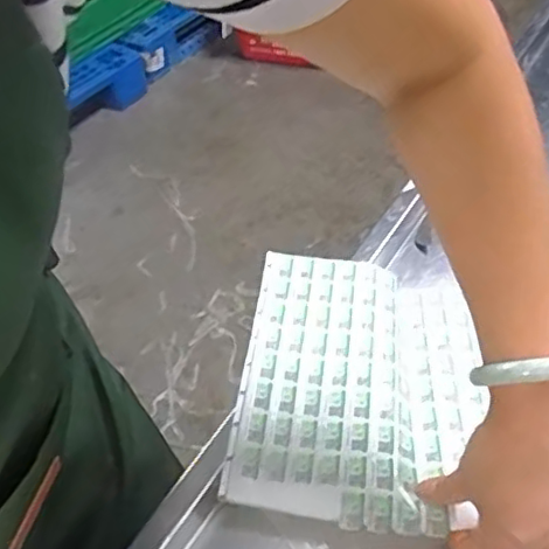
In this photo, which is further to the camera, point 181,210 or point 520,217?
point 181,210

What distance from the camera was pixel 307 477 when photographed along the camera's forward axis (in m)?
0.52

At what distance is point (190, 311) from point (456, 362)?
112.7cm

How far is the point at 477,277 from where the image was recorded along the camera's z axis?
0.41 metres

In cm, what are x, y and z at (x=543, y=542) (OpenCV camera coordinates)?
(16.6, 16.5, 43.0)

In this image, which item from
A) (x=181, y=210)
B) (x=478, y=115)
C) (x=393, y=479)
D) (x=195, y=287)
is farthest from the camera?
(x=181, y=210)

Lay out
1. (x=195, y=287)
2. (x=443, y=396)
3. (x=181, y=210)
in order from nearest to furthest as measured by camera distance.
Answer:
(x=443, y=396) < (x=195, y=287) < (x=181, y=210)

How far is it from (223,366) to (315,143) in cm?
82.1

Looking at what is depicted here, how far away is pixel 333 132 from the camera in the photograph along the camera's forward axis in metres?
2.05

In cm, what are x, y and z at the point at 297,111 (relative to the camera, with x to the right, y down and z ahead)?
(7.2, -51.7, 216.9)

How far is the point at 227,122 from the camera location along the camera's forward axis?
2.13m

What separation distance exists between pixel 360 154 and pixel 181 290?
0.68 metres

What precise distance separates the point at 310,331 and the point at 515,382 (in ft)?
0.77

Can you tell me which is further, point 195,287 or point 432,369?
point 195,287

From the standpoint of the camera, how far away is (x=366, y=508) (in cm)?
50.1

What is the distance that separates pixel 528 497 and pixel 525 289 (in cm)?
12.3

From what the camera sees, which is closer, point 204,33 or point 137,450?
point 137,450

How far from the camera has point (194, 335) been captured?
1.61 metres

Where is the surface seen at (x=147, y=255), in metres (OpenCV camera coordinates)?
(-0.323, -0.050, 1.783)

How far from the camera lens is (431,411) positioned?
1.840 feet

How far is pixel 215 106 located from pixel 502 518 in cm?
191.3

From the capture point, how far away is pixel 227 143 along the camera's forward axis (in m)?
2.06

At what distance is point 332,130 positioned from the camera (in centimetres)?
205.5
